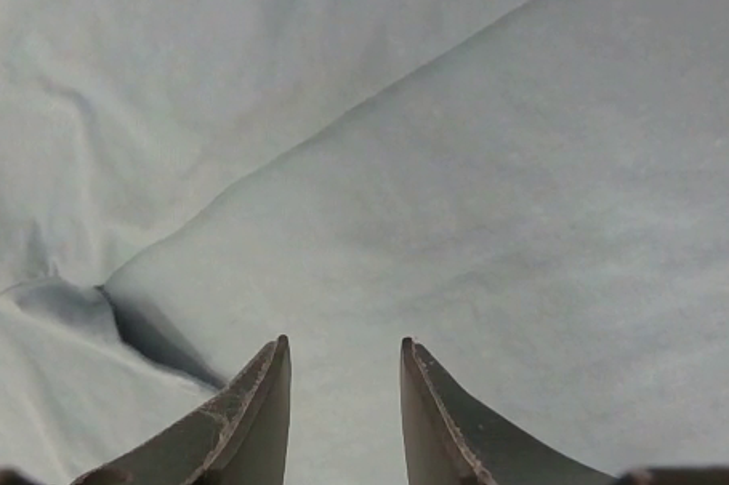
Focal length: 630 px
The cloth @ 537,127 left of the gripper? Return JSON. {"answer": false}
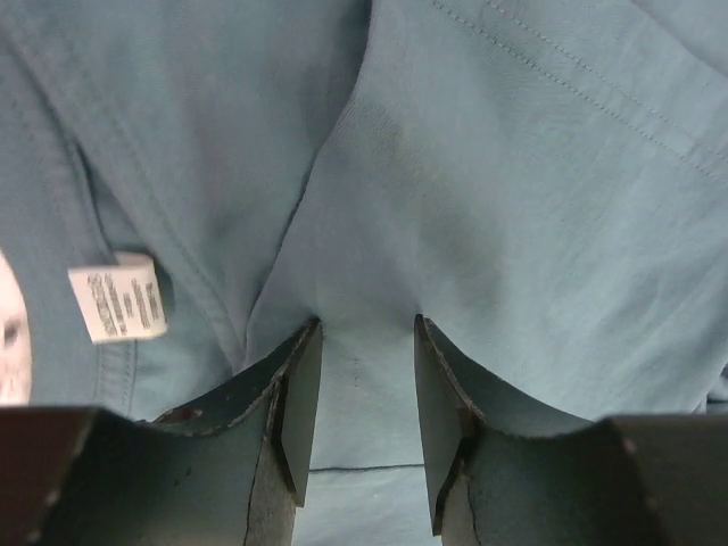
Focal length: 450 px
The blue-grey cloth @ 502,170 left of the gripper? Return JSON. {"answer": false}
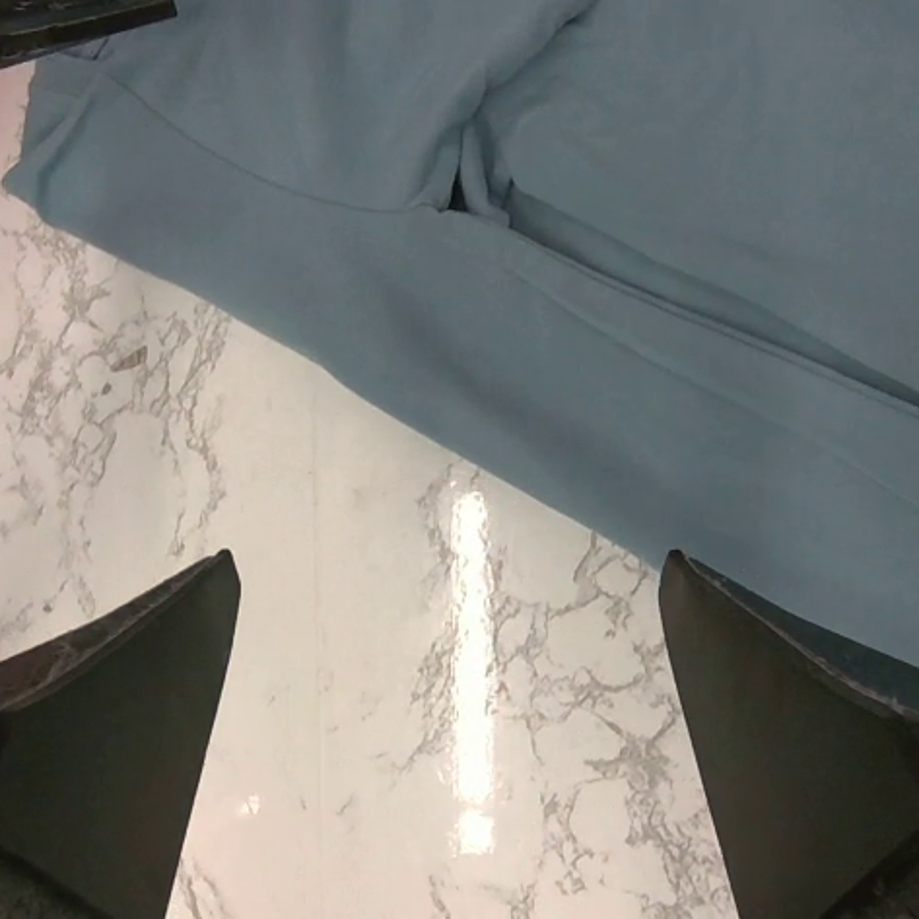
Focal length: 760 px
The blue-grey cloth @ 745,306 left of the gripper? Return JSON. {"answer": false}
